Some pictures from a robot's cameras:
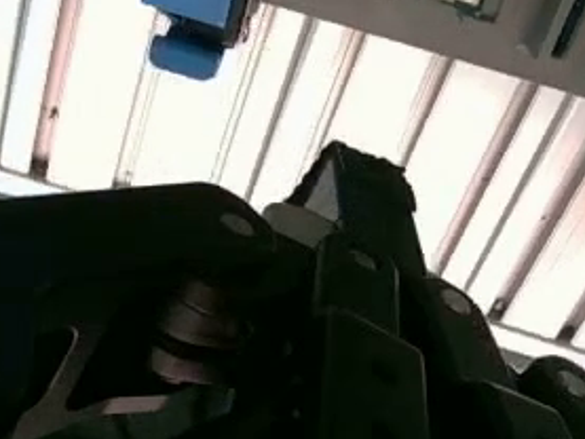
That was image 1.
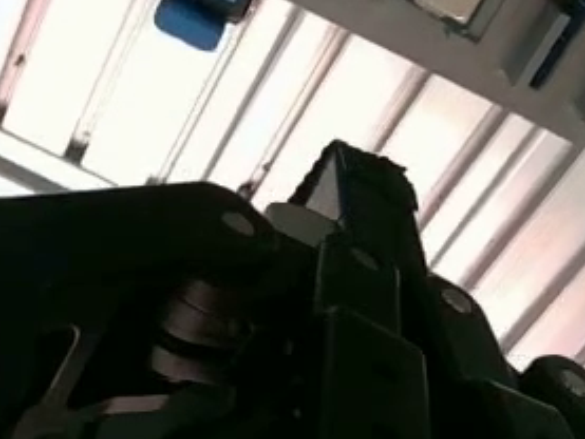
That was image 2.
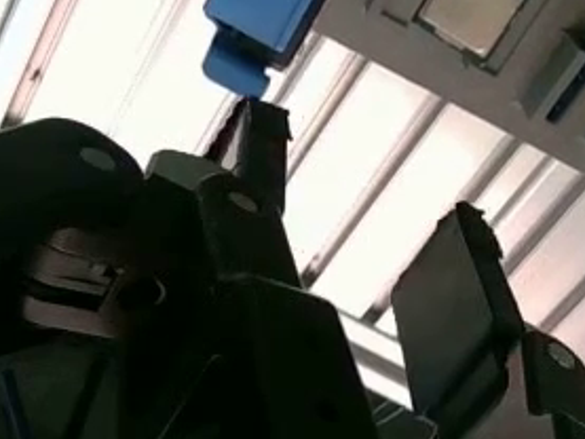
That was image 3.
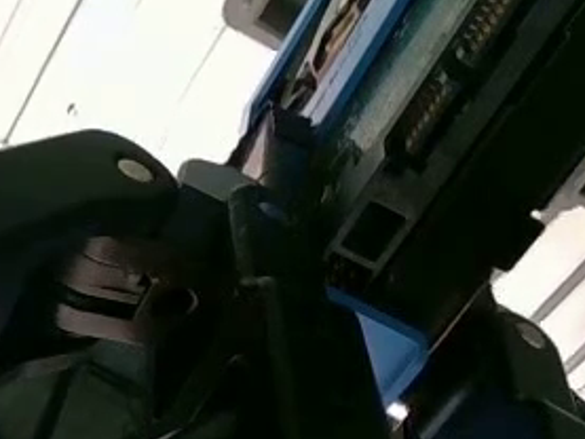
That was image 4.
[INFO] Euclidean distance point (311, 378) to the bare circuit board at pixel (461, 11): 0.05 meters
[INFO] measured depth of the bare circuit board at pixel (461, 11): 0.11 meters
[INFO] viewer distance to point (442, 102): 0.11 meters
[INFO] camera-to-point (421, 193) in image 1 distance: 0.40 meters
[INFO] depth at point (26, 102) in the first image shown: 0.39 meters
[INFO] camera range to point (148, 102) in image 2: 0.38 meters
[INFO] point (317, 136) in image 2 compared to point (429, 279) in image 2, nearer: point (429, 279) in image 2
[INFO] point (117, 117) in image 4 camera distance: 0.43 meters
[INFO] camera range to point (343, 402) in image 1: 0.09 meters
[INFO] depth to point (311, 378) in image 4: 0.09 meters
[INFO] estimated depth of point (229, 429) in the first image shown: 0.09 meters
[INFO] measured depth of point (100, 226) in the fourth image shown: 0.10 meters
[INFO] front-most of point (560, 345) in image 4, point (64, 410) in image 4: point (560, 345) in image 4
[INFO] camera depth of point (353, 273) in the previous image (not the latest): 0.42 meters
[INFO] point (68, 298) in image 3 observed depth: 0.11 meters
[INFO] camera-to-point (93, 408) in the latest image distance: 1.56 meters
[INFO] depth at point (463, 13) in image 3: 0.34 meters
